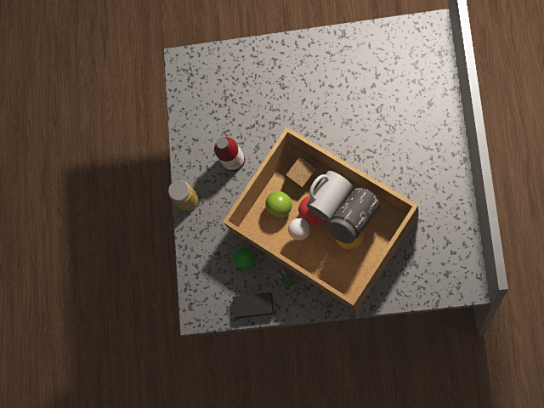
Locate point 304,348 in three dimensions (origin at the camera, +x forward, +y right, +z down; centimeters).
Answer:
(319.0, 10.7, 46.9)

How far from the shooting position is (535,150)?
3232 millimetres

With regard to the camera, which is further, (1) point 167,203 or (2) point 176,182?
(1) point 167,203

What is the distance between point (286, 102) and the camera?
2702 millimetres

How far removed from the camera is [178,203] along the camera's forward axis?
258.4cm

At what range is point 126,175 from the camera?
3.429m

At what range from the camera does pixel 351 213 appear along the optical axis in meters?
2.440

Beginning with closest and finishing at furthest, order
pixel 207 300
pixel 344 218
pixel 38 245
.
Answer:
pixel 344 218
pixel 207 300
pixel 38 245

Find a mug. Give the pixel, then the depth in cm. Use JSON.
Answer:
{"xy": [328, 195], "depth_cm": 246.6}

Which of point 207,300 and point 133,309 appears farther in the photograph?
point 133,309

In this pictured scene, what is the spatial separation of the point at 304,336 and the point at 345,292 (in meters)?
0.687

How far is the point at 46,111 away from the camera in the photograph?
11.596ft

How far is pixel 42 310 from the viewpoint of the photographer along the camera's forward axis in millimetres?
3356

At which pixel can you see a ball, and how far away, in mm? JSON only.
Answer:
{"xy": [298, 229], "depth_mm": 2516}

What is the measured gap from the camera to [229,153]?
8.386 ft

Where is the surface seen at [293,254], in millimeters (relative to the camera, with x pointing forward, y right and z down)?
(2594, 57, 134)

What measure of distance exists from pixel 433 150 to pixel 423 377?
860mm

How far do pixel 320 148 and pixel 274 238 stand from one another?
10.86 inches

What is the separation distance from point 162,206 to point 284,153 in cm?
86.5
